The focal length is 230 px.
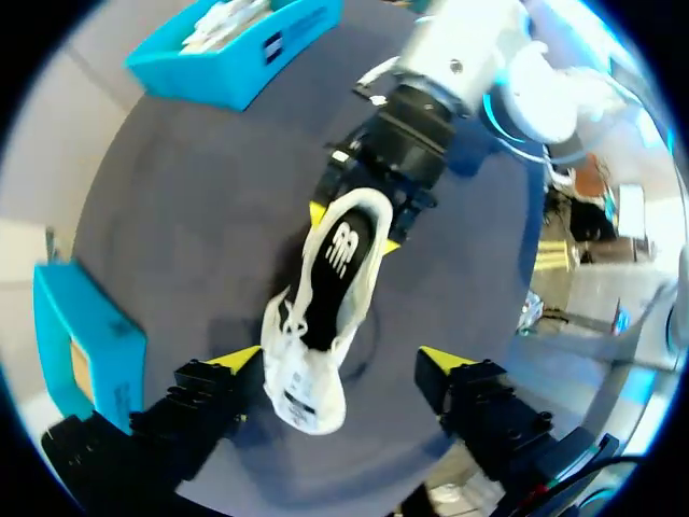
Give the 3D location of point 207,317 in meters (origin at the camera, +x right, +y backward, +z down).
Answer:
(-0.197, -0.286, 0.078)

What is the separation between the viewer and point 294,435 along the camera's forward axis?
29.8 cm

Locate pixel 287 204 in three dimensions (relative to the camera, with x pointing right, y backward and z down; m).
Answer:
(-0.075, -0.304, -0.083)

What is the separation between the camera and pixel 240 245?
295 millimetres

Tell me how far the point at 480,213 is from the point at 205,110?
530mm

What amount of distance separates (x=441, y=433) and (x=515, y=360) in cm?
42.7

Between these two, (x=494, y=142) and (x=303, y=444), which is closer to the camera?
(x=303, y=444)

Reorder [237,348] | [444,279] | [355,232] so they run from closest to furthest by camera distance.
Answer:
[355,232] < [237,348] < [444,279]

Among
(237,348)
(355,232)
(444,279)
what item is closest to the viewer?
(355,232)

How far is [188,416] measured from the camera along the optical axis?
0.046 meters

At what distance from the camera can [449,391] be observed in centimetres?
7.2

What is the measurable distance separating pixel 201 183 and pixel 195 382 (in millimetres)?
322

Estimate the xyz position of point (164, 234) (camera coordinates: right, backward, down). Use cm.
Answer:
(-28.0, -27.6, -4.7)

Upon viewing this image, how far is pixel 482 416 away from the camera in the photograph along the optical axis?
0.155ft

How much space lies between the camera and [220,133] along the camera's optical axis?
288 millimetres

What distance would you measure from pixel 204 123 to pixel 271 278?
0.299 m

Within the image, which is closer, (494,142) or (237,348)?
(237,348)

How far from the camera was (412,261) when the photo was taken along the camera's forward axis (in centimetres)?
32.7

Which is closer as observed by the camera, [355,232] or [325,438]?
[355,232]

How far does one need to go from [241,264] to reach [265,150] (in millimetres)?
174

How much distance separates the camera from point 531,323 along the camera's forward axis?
0.814m

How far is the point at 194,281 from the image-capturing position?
0.932ft

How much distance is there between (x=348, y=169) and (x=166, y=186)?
0.301 meters
